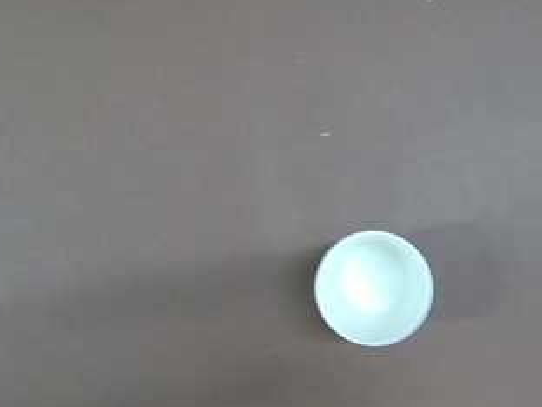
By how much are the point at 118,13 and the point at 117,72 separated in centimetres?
4.5

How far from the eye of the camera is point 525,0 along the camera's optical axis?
502mm

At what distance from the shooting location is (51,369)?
558 mm

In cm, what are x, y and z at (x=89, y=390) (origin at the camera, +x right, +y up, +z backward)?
(-14.9, -15.4, -55.3)

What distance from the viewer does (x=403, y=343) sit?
0.509 meters

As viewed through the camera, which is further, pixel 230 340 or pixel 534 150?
pixel 230 340

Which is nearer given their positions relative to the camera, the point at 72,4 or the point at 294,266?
the point at 294,266

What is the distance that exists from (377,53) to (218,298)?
0.225m

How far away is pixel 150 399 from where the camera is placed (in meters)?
0.544

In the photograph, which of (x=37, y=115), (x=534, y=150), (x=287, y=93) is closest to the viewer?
(x=534, y=150)

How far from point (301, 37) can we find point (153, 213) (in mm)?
177

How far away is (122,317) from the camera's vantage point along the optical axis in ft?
1.802

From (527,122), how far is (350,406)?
0.843ft

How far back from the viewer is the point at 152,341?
1.787 feet

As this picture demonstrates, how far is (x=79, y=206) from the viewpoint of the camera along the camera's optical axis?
55.7 cm

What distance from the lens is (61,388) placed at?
21.92 inches

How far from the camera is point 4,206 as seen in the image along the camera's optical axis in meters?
0.568

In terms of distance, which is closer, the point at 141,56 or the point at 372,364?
the point at 372,364

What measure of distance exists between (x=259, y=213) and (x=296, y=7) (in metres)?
0.157

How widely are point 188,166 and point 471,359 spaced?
26.8 centimetres

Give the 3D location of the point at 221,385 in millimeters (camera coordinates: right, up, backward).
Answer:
(-40, -146, -534)

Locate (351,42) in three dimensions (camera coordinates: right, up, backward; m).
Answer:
(0.062, 0.120, -0.523)

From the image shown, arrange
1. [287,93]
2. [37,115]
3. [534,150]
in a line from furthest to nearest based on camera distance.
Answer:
[37,115] > [287,93] > [534,150]
